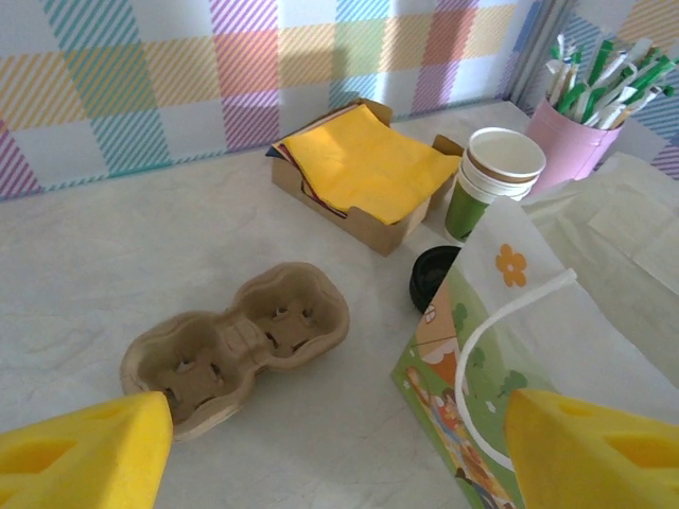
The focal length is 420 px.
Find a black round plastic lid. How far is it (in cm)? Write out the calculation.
Location: (430, 278)
Edges: (411, 302), (444, 244)
Apparent span = √((444 - 411)² + (302 - 244)²) = 67 px
Real span ≈ 8.2 cm
Distance from the camera = focal length × real span / apparent span = 420 × 8.2 / 67 = 51.4 cm
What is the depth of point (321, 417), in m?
0.41
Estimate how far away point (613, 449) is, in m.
0.07
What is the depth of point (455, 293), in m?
0.29
